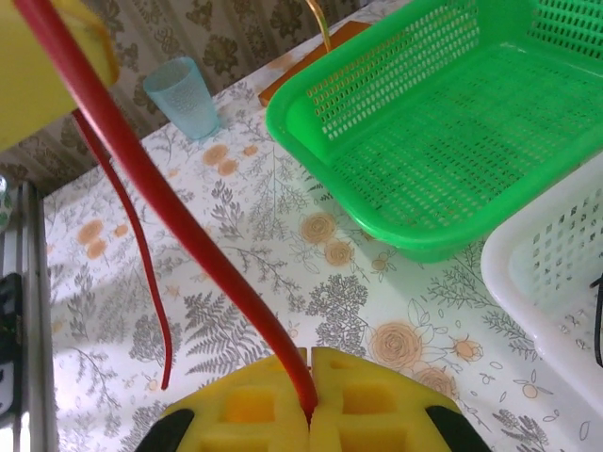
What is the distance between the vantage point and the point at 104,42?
87 millimetres

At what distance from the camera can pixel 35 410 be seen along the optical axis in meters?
0.367

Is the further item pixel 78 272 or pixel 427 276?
pixel 78 272

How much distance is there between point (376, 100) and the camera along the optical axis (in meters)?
0.446

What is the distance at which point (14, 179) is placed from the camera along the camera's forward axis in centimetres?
62.4

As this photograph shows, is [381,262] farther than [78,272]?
No

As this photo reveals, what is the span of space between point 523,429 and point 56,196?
66.8 centimetres

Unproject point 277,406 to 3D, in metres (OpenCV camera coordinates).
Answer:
(-0.005, 0.033, 0.066)

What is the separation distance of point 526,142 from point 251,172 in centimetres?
31.6

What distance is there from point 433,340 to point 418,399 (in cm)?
25.5

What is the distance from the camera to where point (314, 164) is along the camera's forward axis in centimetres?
31.3

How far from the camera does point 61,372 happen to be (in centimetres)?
38.4

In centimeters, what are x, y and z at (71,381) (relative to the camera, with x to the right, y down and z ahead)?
(-24.0, 16.1, 37.4)

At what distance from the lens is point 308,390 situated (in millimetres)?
66

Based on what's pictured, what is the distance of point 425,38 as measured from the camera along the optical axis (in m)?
0.434

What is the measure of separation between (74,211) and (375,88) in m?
0.463

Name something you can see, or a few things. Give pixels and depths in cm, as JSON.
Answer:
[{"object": "blue cup", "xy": [184, 92], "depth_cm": 48.3}]

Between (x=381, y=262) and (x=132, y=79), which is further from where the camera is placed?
(x=132, y=79)
